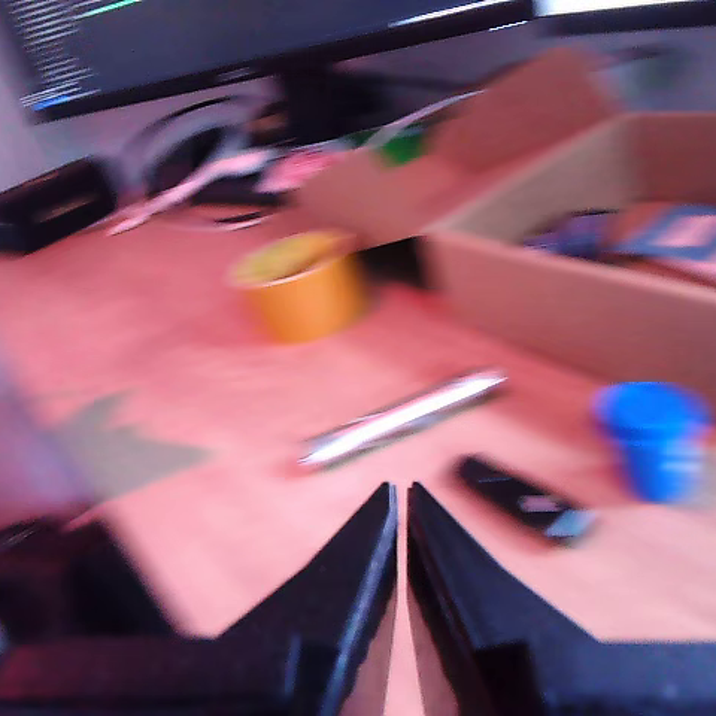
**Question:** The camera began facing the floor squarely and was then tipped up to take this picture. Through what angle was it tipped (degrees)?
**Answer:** ~59°.

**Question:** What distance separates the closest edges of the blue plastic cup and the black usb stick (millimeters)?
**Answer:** ~19 millimeters.

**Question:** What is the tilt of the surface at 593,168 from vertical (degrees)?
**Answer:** ~1°.

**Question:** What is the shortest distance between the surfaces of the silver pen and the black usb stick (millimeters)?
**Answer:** ~45 millimeters.

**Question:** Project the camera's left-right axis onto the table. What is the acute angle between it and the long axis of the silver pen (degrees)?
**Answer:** ~16°.

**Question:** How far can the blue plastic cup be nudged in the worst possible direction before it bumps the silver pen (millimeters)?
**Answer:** ~88 millimeters.

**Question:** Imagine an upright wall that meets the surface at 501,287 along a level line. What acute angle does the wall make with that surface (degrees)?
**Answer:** ~2°.

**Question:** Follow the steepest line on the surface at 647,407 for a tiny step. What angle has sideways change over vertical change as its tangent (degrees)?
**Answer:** ~88°.

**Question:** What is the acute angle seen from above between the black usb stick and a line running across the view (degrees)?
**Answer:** ~51°.

